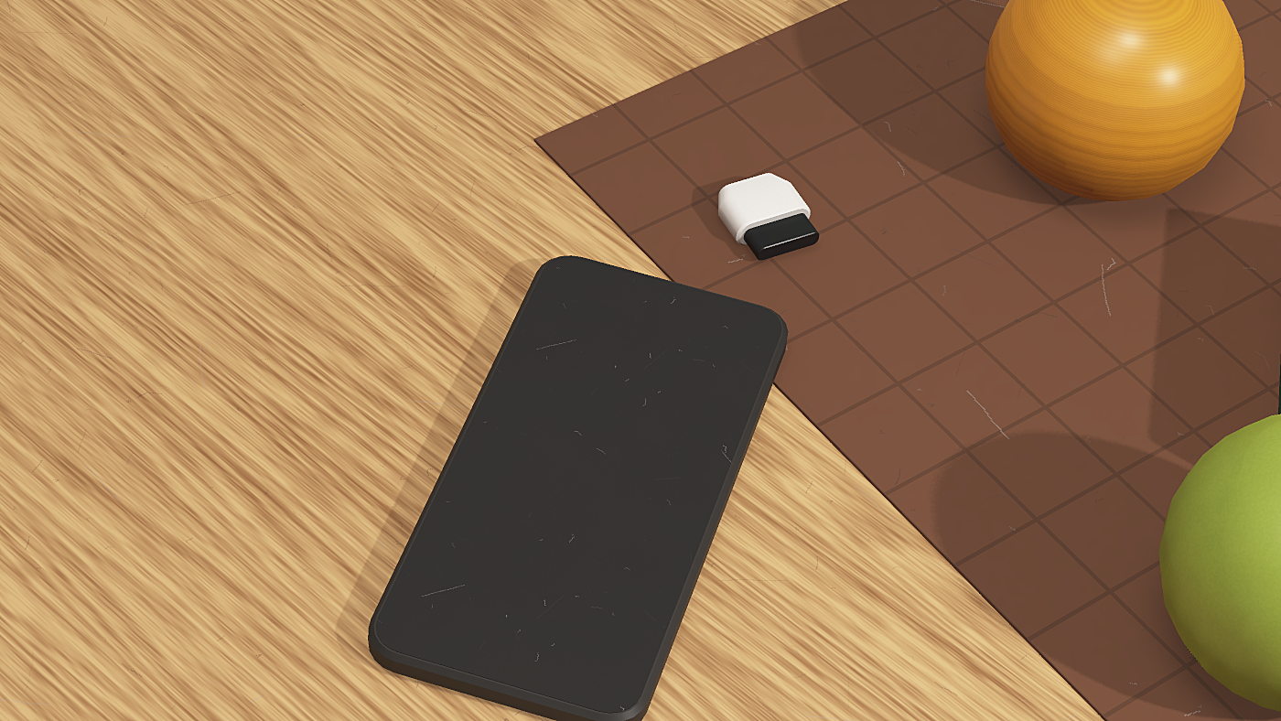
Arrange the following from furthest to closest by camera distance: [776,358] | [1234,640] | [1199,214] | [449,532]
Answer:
[1199,214] > [776,358] > [449,532] > [1234,640]

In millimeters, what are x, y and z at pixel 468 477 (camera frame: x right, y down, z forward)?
(-47, 32, 817)

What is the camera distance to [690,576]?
79.9cm

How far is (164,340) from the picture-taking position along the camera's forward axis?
2.810 feet

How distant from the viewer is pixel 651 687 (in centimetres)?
77.5

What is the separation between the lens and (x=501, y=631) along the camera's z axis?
78.2 centimetres

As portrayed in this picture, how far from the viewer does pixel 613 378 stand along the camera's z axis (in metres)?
0.846

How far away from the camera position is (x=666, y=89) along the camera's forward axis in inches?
37.17

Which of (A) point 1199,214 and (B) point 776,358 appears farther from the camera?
(A) point 1199,214

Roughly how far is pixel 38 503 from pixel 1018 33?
0.320 m

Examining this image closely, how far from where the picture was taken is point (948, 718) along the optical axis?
0.784m

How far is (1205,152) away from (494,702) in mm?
283

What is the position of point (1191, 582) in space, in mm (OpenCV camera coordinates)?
(142, 57, 761)

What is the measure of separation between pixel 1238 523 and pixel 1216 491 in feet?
0.042

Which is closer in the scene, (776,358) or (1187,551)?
(1187,551)

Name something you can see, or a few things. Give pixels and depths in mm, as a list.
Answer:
- phone [581, 494]: 816 mm

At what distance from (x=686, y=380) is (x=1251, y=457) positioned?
0.554 feet

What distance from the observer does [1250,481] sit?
29.76 inches
